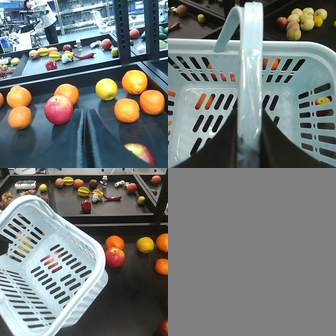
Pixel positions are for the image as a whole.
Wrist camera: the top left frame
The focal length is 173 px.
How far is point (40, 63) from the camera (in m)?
1.348
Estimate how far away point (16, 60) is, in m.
1.424
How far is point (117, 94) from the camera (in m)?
0.712
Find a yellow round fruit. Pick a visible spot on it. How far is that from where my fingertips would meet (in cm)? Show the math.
Where the fingertips would meet: pixel (84, 123), depth ≈ 12.0 cm
Yellow round fruit: pixel (106, 89), depth ≈ 64.5 cm
Ahead = object depth - fingertip depth = 64.5 - 12.0 = 52.5 cm
Right of the fingertips ≈ 8.3 cm
Down from the fingertips ≈ 0.5 cm
Distance = √(ahead² + right² + down²) = √(52.5² + 8.3² + 0.5²) = 53.2 cm
